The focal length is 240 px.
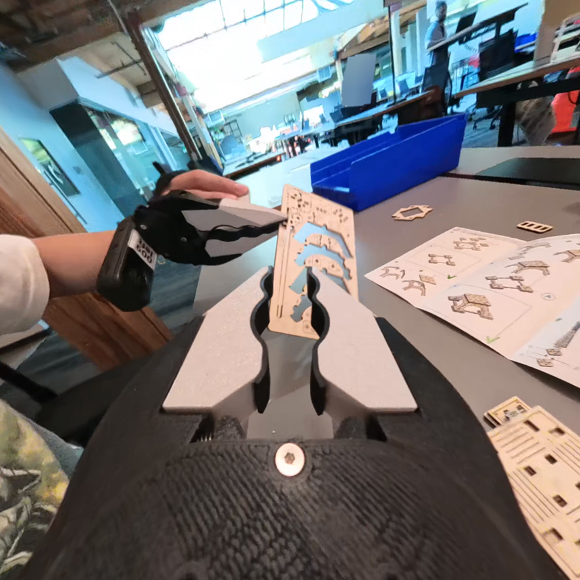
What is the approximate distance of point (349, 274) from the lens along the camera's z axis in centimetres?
24.2

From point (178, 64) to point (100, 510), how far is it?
705.0cm

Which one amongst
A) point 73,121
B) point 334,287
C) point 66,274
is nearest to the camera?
point 334,287

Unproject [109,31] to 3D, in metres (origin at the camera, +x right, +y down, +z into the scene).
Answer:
(-2.632, -3.780, 3.555)

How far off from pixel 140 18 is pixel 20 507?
18.855 feet

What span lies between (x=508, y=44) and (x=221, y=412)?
5.033m

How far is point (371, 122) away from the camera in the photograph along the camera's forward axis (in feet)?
9.639

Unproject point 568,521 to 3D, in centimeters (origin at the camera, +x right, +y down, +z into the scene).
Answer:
(10.7, 8.9, 9.4)

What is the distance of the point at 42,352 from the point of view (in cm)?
236.1

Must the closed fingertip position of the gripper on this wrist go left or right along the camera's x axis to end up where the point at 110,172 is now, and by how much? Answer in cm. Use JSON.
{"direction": "left", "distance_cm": 332.2}

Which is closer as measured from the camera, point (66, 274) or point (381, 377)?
point (381, 377)

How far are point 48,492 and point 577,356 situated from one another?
15.13 inches

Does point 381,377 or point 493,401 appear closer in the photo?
point 381,377

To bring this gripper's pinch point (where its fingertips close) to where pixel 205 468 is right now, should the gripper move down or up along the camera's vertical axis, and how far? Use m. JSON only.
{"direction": "down", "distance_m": 0.050}

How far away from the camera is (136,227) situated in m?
0.257

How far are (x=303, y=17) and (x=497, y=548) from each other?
7124 mm

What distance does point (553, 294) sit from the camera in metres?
0.201

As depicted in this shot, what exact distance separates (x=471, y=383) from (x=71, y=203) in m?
4.884

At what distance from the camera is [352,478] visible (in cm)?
4.7

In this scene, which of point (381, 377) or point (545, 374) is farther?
point (545, 374)

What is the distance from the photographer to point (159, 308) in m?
2.307

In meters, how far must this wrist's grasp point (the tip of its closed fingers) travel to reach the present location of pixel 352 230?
0.145

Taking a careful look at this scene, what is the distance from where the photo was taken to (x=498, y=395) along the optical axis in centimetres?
16.8

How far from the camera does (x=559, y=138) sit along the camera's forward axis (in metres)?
2.266

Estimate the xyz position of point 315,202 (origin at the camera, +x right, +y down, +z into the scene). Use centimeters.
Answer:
(2.8, -9.5, 26.6)

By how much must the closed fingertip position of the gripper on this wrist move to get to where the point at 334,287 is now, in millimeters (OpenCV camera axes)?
(21, 13, -41)

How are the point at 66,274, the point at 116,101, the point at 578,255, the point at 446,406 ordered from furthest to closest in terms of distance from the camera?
the point at 116,101
the point at 66,274
the point at 578,255
the point at 446,406
